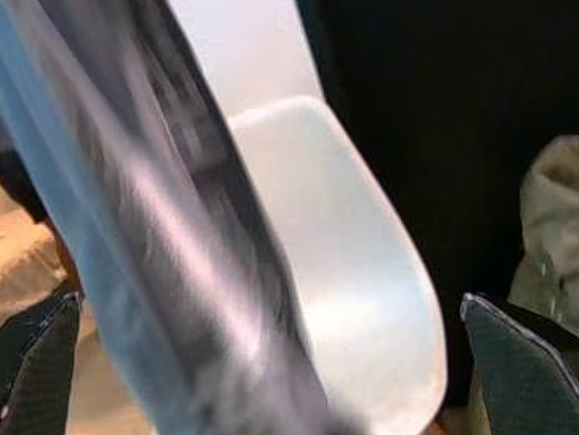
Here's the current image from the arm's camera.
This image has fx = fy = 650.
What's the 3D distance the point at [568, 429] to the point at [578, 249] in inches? Roughly 36.6 in
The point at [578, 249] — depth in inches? Roughly 37.1 in
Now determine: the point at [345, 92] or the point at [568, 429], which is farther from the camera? The point at [345, 92]
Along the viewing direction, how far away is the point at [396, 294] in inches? Roughly 39.4 in
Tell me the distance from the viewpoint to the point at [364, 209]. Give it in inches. Roughly 39.9 in
